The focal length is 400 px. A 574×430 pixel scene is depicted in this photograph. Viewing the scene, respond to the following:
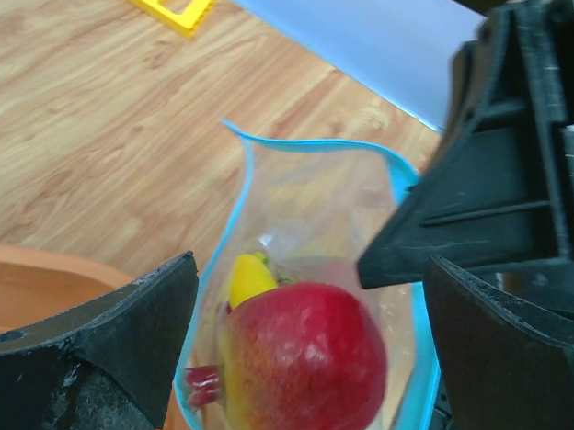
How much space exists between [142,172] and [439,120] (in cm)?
44.6

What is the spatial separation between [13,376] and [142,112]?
425mm

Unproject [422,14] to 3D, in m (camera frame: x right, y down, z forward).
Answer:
(0.181, -0.269, 0.518)

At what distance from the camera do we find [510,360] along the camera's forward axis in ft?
0.27

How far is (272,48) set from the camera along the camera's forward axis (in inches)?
21.48

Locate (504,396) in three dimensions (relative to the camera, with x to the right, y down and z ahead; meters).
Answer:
(0.049, 0.041, 0.085)

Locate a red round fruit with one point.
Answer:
(307, 361)

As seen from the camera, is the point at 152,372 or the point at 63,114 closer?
the point at 152,372

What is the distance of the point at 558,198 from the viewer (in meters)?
0.14

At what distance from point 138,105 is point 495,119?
395 mm

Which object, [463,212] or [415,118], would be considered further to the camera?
[415,118]

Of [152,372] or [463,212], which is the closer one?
[152,372]

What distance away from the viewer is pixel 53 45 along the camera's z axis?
46.2cm

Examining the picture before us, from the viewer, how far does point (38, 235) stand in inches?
13.99

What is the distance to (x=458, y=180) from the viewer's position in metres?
0.16

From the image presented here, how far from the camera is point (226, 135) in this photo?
0.45 meters

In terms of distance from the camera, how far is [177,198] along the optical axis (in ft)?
1.32

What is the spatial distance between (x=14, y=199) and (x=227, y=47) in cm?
30.8
